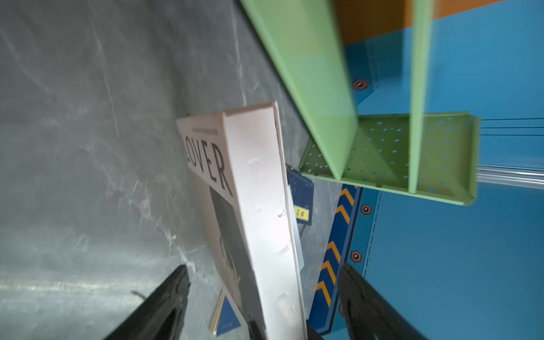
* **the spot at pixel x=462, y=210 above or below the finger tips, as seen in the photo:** above
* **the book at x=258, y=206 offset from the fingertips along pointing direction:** 5.1cm
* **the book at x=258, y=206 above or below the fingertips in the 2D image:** above
